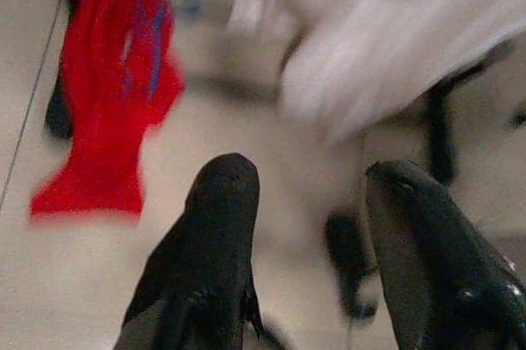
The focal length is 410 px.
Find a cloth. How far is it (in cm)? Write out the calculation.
Pixel: (121, 81)
Edges: (61, 64), (177, 71)
Size in pixels = √((177 - 61)² + (71 - 64)²) = 116 px
True size ≈ 16.9 cm
Distance = focal length · true size / size in pixels = 410 · 16.9 / 116 = 59.7 cm
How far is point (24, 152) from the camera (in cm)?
59.7
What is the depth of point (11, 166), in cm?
59.0
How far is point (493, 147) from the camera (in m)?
0.87
